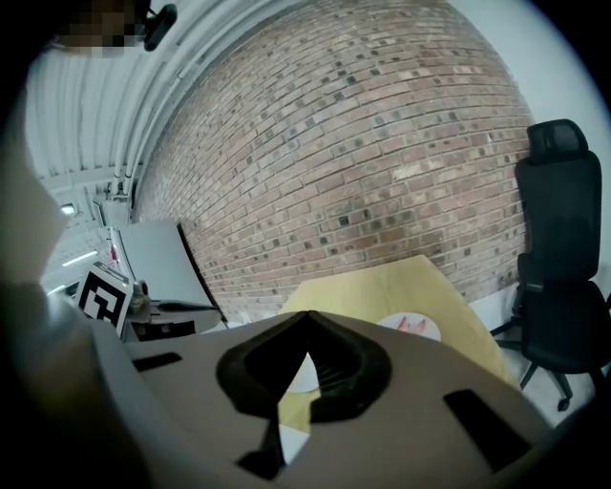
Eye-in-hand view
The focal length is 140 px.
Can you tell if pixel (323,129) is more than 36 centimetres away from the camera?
Yes.

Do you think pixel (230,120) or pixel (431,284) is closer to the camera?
Pixel (431,284).

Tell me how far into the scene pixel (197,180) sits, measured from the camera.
87.2 centimetres.

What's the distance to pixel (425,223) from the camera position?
50.5 centimetres.

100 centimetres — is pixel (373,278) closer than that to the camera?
Yes.

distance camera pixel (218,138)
71.7 centimetres.

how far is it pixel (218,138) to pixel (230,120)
14.3 centimetres.

